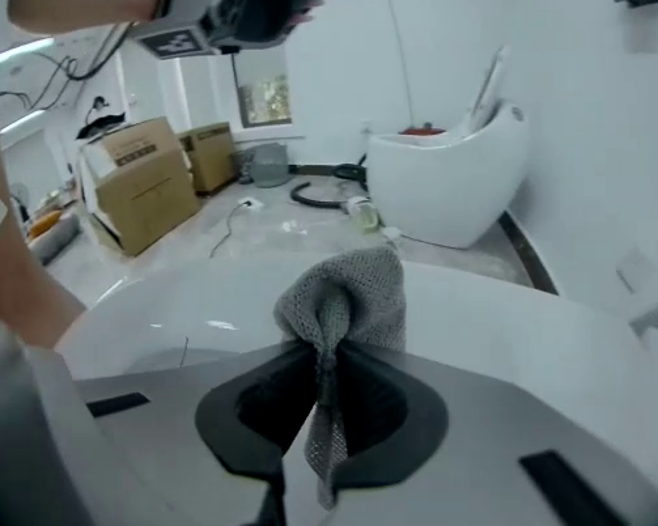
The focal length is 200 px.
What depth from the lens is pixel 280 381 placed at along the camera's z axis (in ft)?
0.252

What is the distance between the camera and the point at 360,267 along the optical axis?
0.103 metres

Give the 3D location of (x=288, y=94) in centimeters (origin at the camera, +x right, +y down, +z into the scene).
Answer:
(-35.4, -144.0, 133.9)

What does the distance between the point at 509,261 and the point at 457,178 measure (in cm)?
52.0

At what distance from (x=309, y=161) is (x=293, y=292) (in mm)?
1828

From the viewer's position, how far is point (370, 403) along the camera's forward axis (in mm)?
78

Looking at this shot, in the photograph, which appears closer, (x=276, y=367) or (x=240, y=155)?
(x=276, y=367)

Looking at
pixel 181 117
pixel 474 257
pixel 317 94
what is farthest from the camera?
pixel 181 117

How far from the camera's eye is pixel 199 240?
3.266 ft

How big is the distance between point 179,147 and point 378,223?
132.1 centimetres

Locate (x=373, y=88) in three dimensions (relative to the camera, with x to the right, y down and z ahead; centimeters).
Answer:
(33.3, -127.2, 111.5)

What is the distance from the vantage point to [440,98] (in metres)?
0.993

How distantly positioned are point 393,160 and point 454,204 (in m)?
0.301

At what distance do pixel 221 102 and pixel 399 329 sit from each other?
256.3 cm

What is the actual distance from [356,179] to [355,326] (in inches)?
61.12

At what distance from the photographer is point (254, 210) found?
4.018 ft

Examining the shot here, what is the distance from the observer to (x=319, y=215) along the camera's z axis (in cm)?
112.4

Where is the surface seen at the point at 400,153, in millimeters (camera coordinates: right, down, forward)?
(279, -414, 666)

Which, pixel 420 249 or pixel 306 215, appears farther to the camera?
pixel 306 215

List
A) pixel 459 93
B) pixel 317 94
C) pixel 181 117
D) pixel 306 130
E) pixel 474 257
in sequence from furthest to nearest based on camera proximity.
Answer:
1. pixel 181 117
2. pixel 306 130
3. pixel 317 94
4. pixel 459 93
5. pixel 474 257

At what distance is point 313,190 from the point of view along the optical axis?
55.68 inches

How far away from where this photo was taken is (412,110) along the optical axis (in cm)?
112.0

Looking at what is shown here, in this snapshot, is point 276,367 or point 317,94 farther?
point 317,94
